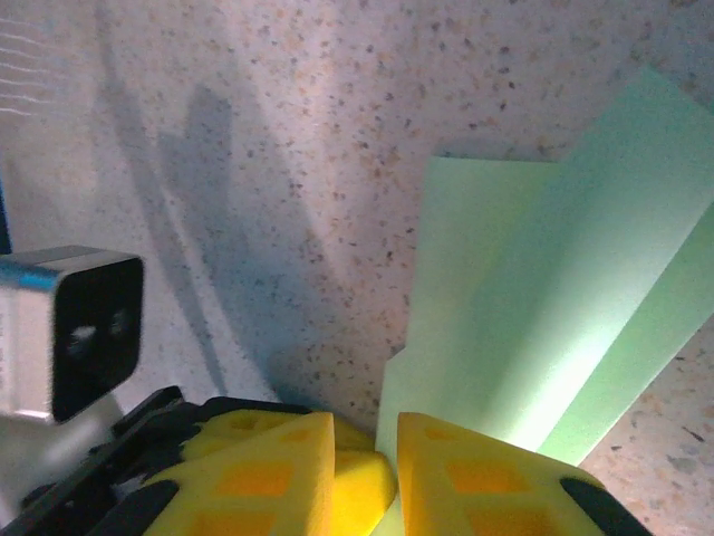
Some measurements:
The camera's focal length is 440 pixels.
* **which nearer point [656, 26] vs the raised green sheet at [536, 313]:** point [656, 26]
